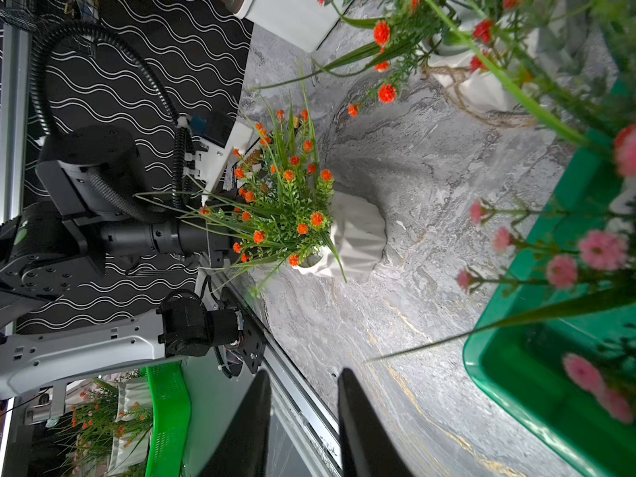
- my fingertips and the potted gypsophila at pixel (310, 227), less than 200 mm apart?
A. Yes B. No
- A.
